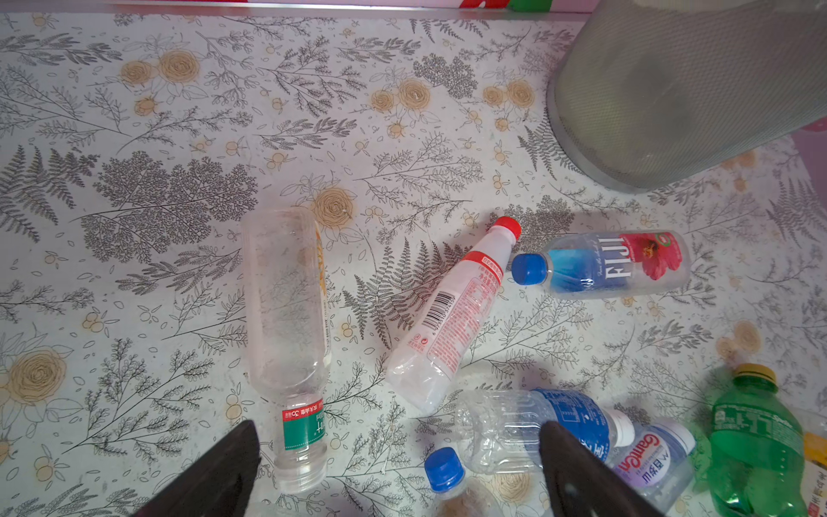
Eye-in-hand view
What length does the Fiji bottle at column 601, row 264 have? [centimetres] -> 17.8 cm
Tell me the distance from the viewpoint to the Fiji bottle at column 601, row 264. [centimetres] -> 27.2 cm
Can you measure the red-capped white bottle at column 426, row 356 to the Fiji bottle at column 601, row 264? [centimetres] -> 18.6 cm
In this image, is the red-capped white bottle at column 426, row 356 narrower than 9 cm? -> yes
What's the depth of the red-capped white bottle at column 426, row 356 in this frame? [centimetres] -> 23.2 cm
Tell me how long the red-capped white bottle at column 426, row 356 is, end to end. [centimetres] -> 19.7 cm
